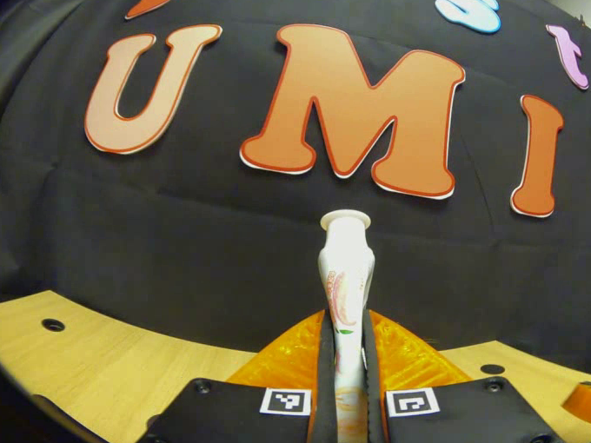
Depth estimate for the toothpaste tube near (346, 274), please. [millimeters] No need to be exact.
133 mm
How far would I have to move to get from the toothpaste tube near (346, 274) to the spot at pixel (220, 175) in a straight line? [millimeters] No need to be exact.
397 mm
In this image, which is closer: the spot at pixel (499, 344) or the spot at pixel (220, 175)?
The spot at pixel (220, 175)
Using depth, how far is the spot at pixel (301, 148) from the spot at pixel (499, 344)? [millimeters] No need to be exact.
780 mm
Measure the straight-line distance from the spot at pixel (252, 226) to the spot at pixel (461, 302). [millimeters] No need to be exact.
489 mm
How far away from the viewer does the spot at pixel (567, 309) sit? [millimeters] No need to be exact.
523 mm
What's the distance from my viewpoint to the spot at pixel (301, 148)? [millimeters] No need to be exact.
465 mm
